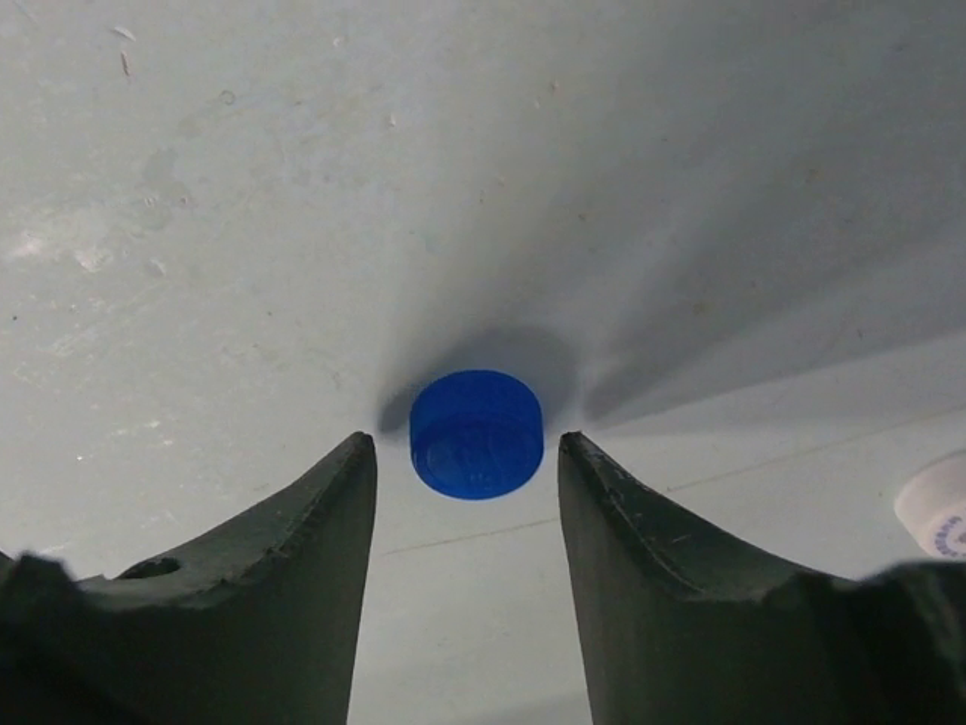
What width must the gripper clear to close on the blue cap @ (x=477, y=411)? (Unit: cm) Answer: 2.9 centimeters
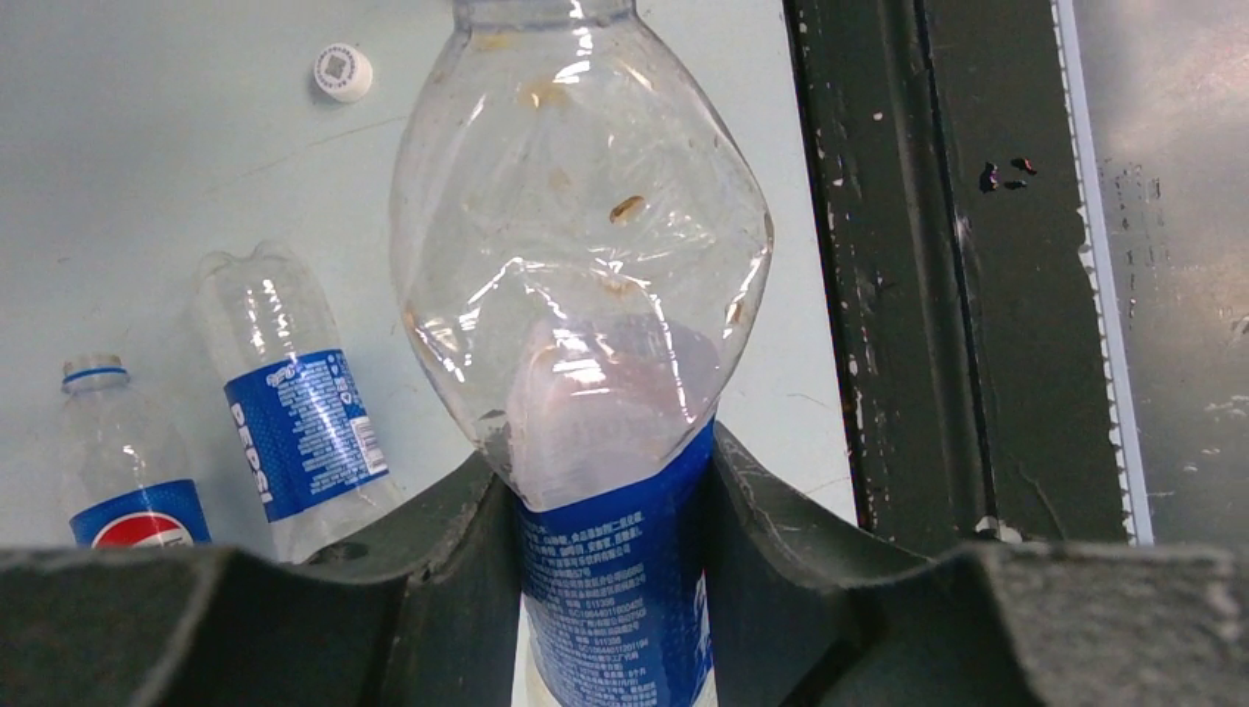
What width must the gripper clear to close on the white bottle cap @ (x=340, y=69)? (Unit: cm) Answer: 3.2 centimeters
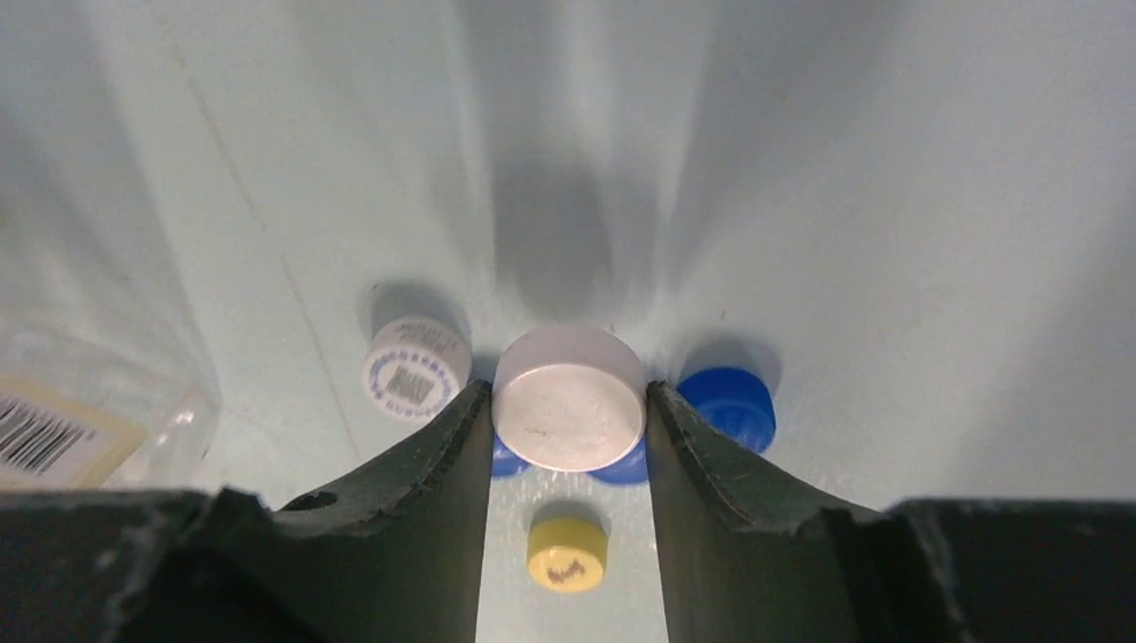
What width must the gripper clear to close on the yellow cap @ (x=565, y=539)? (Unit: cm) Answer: 2.8 centimeters
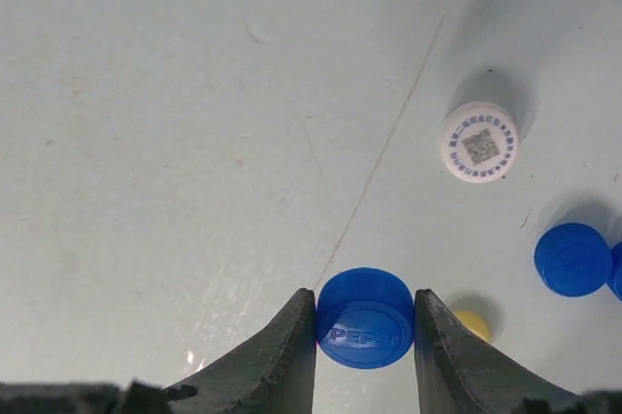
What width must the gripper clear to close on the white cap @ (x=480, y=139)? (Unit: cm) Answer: 2.9 centimeters
